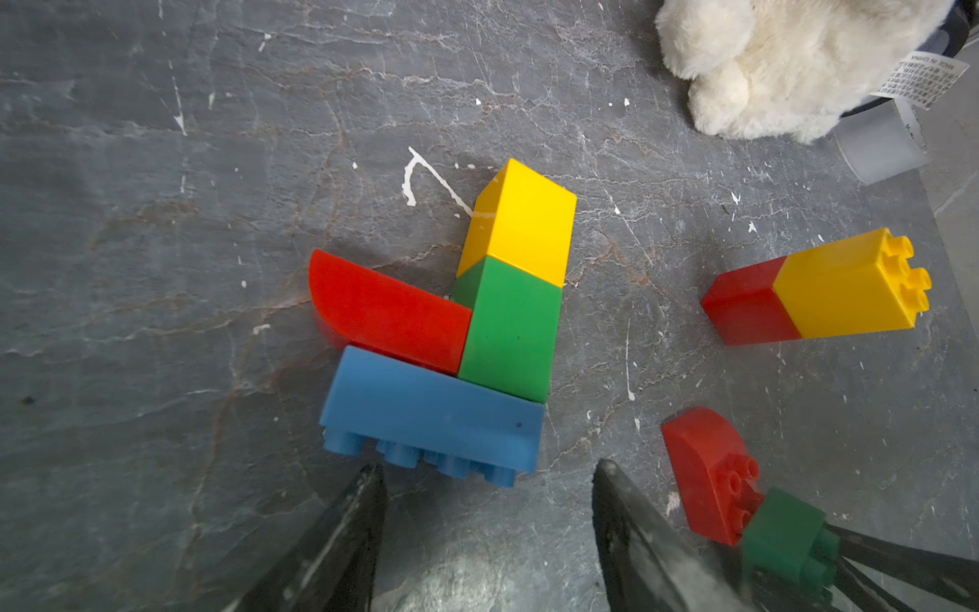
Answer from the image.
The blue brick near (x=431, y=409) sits 9.5 cm from the camera.
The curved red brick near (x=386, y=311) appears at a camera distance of 9.6 cm.
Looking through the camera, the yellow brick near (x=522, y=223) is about 12.3 cm away.
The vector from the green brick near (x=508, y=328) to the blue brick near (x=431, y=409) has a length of 3.4 cm.
